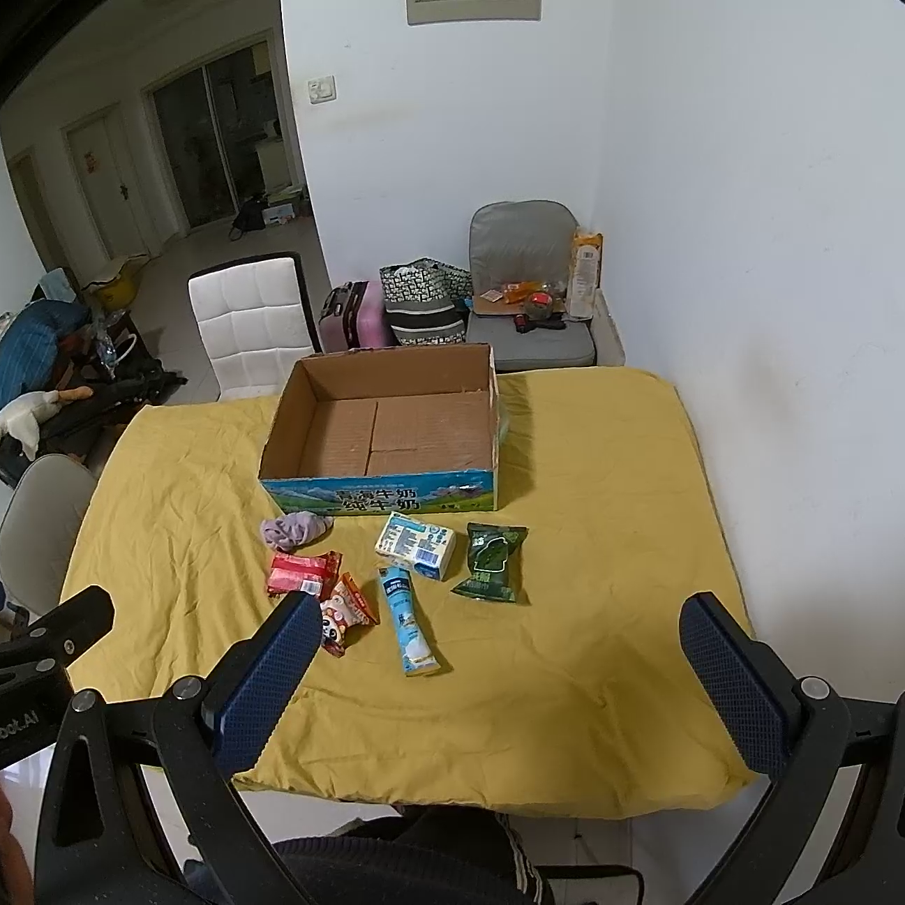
* **the white padded chair near x=253, y=322 distance to camera:** 1.019m.
* **pixel of the long blue tube packet:** x=410, y=624
* **panda snack bag (x, y):** x=347, y=614
* **white tissue pack in frame:** Yes.
